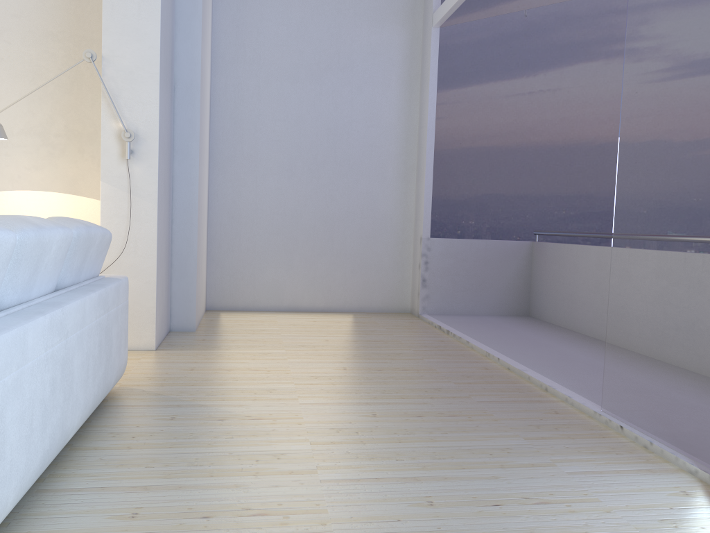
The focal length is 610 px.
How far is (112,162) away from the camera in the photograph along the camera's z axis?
390 centimetres

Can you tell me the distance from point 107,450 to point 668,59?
2.68m

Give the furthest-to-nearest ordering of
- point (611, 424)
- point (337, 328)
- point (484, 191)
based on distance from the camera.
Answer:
point (484, 191)
point (337, 328)
point (611, 424)

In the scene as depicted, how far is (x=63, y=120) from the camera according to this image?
14.7 ft

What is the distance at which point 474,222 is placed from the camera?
934cm

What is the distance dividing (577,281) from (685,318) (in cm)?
295

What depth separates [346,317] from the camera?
19.0 feet

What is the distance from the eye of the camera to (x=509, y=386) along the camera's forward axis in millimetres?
3440

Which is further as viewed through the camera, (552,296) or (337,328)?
(552,296)

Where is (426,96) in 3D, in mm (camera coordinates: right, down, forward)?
(685, -1619, 5871)

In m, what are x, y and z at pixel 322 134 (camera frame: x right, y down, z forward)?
(-0.32, -1.28, 5.99)

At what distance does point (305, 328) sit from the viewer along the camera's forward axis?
509 cm

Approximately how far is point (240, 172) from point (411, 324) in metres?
2.17

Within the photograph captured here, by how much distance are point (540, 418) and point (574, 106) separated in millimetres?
6489

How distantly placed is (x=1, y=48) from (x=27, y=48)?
18cm

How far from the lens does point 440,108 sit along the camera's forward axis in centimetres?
967

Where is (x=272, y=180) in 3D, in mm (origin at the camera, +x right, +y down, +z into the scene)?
(-800, -834, 5940)

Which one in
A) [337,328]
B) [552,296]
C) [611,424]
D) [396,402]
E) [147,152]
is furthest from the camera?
[552,296]

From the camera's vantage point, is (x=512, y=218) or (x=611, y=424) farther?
(x=512, y=218)

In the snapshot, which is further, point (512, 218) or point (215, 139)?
point (512, 218)

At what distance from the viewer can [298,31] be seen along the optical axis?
5.88 meters

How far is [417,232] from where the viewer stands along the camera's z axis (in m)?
6.06

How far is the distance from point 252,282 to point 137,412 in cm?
328
